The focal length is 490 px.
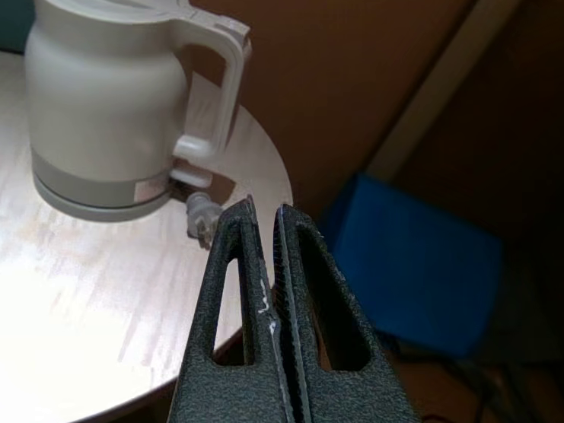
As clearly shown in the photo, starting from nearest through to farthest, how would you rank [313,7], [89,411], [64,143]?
[89,411]
[64,143]
[313,7]

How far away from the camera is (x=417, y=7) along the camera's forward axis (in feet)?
2.436

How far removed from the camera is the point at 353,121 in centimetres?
87.8

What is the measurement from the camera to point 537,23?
72.1 cm

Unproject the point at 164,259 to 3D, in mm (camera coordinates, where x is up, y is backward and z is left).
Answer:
(-41, -419, 104)

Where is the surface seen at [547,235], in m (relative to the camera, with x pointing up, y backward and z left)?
(-0.043, -0.914, -0.463)

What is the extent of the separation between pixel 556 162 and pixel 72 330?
80.5 centimetres

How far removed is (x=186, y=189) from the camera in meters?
0.477

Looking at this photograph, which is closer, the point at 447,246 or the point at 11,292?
the point at 11,292

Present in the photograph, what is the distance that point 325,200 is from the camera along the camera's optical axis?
100.8cm

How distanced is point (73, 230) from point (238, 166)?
0.192m

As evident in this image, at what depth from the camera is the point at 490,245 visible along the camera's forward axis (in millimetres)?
854

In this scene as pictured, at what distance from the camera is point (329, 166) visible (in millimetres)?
946

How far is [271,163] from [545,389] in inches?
23.25

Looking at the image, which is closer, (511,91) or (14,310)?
(14,310)

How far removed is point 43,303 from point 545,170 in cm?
81.5

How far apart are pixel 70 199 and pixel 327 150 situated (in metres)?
0.574

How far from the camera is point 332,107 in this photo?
2.798ft

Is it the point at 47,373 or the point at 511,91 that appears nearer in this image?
the point at 47,373

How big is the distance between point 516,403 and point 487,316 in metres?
0.135

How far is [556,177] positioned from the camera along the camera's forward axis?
2.877 feet

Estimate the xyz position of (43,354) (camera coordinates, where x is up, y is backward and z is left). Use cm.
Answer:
(-10.2, -33.1, 17.1)

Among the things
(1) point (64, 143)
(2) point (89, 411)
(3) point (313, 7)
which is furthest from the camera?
(3) point (313, 7)
